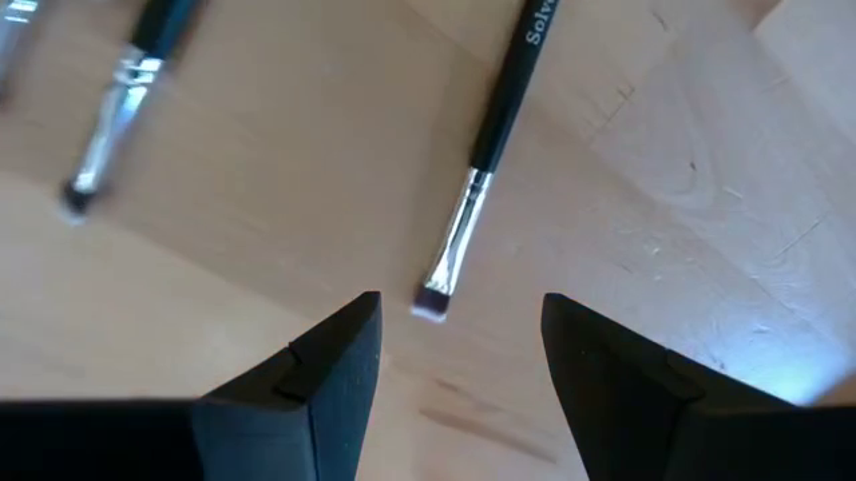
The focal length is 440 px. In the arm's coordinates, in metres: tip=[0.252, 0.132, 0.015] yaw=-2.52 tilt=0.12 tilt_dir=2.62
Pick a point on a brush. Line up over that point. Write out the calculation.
Brush: at (488, 147)
Spot straight below the gripper: (456, 256)
Error right in the image ≈ 0.007 m
Error up in the image ≈ 0.036 m
Image right, in the arm's axes = (cos(yaw), sin(yaw)) = (cos(-2.52), sin(-2.52)) = (-0.813, -0.582)
Image up, in the arm's axes = (-sin(yaw), cos(yaw)) = (0.582, -0.813)
Move = error right × image right + error up × image up = 0.007 × (-0.813, -0.582) + 0.036 × (0.582, -0.813) = (0.015, -0.033) m
Goal = tip + move = (0.252, 0.132) + (0.015, -0.033) = (0.267, 0.099) m
Length of the move = √(0.015² + (-0.033)²) = 0.036 m
Lined up before moving (within 0.02 m)? 0.036 ≥ 0.02, so no
